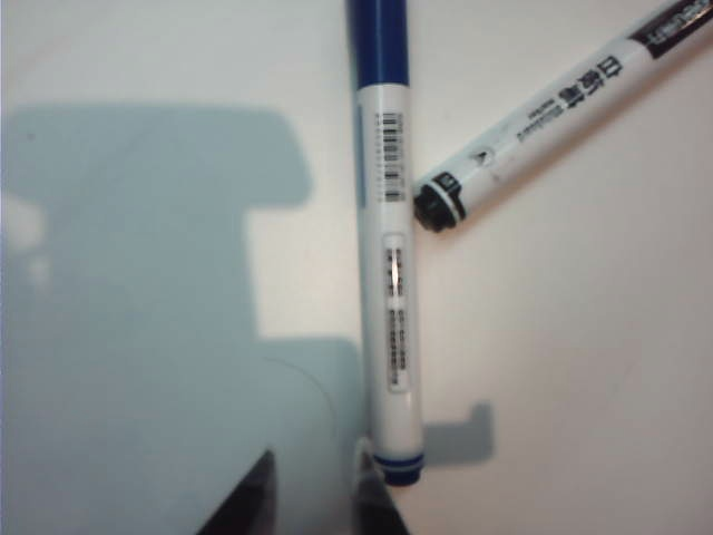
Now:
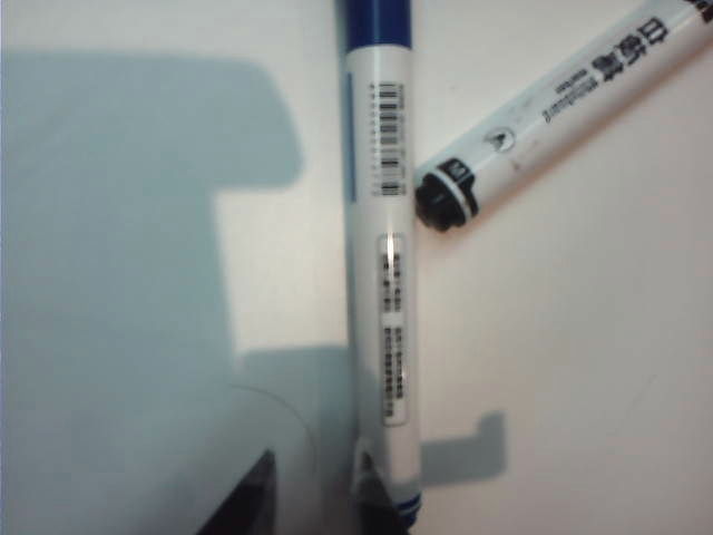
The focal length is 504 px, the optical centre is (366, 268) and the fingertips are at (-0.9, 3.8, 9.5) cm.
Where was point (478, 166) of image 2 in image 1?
[464, 178]
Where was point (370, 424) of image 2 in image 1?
[379, 392]
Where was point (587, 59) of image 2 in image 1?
[556, 90]
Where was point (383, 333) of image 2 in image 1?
[388, 314]
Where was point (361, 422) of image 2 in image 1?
[372, 391]
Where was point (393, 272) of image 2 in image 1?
[396, 263]
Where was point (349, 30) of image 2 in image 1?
[359, 72]
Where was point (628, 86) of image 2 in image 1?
[590, 112]
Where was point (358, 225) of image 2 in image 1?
[367, 225]
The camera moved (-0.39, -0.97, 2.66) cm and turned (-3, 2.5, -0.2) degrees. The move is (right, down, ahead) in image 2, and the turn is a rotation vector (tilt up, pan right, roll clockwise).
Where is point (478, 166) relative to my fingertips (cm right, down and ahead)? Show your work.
In image 1: (464, 178)
Lens distortion: small
Corrected for the turn = (464, 178) rotated by (3, -2.5, 0.2) degrees = (443, 152)
Parallax in x = 443 − 478 = -35 px
Pixels from centre = 443 − 366 = 77 px
Depth = (focal length × move right − pixels from centre × move ahead) / parallax = (504 × (-0.39) − 77 × 2.66) / (-35) = (-196.56 − 204.82) / (-35) = -401.38 / (-35) = 11.5 cm
Right of the camera = (x − centre x) × depth / focal length = (478 − 366) × 11.5 / 504 = 2.6 cm
Down from the camera = (y − centre y) × depth / focal length = (166 − 268) × 11.5 / 504 = -2.3 cm
Offset = (right, down, depth) − fingertips = (2.6, -2.3, 11.5) − (-0.9, 3.8, 9.5) = (3.5, -6.1, 2.0) cm
If I closed now, would that point be between the fingertips? no
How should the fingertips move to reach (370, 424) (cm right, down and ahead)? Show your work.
In image 1: (379, 392)
Lens distortion: small
Corrected for the turn = (379, 392) rotated by (3, -2.5, 0.2) degrees = (357, 364)
Parallax in y = 364 − 424 = -60 px
Pixels from centre = 364 − 268 = 96 px
Depth = (focal length × move down − pixels from centre × move ahead) / parallax = (504 × (-0.97) − 96 × 2.66) / (-60) = (-488.88 − 255.36) / (-60) = -744.24 / (-60) = 12.4 cm
Right of the camera = (x − centre x) × depth / focal length = (370 − 366) × 12.4 / 504 = 0.1 cm
Down from the camera = (y − centre y) × depth / focal length = (424 − 268) × 12.4 / 504 = 3.8 cm
Offset = (right, down, depth) − fingertips = (0.1, 3.8, 12.4) − (-0.9, 3.8, 9.5) = (1.0, 0.0, 2.9) cm
If I closed now, would that point be between the fingertips? no
